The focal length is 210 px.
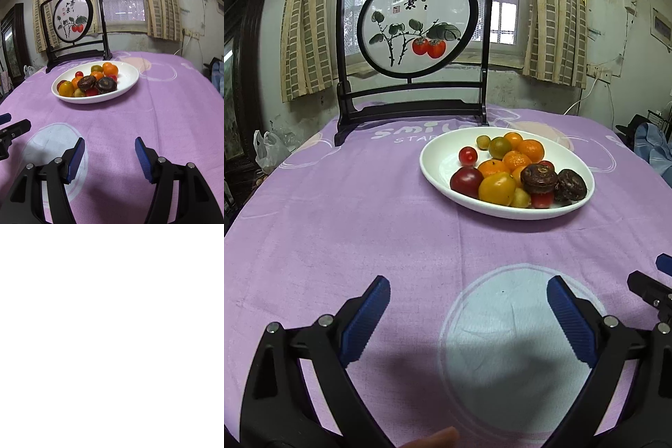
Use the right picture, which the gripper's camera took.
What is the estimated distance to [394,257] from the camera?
0.20 metres

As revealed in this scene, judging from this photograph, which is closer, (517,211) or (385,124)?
(517,211)

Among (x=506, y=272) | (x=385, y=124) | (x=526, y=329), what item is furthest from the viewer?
(x=385, y=124)

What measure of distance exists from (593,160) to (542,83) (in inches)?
32.62

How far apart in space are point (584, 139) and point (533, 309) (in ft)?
1.45

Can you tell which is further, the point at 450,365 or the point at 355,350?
the point at 450,365

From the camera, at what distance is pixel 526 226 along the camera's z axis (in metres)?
0.23

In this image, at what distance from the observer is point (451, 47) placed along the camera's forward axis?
0.32 metres

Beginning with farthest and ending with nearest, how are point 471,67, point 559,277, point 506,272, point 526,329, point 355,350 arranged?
1. point 471,67
2. point 506,272
3. point 526,329
4. point 559,277
5. point 355,350

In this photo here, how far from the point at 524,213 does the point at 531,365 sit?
138 mm

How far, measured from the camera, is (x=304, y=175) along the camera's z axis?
30.9cm

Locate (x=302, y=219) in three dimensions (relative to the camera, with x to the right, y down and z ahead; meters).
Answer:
(-0.197, -0.004, 0.236)

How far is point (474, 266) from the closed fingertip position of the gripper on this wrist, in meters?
0.07

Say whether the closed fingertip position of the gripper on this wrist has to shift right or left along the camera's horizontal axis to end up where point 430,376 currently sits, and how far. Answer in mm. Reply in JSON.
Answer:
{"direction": "left", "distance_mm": 28}

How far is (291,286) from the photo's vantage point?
0.17m

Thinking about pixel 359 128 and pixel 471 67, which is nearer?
pixel 359 128

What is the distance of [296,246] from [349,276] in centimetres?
9.2

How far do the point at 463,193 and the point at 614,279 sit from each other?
0.19 meters

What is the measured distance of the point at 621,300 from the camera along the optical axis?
150mm

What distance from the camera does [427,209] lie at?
250 mm

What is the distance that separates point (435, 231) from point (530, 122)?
1.332 ft

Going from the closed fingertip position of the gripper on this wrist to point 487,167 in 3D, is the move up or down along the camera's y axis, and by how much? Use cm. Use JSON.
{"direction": "up", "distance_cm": 10.0}

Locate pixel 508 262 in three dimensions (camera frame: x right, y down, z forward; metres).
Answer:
(0.057, 0.038, 0.195)

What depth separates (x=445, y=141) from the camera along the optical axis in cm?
33.7

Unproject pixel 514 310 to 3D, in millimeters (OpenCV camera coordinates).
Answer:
(54, 73, 161)

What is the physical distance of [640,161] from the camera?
35.2cm

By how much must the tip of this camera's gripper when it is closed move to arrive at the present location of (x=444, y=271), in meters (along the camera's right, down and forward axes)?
(-0.015, 0.012, 0.061)
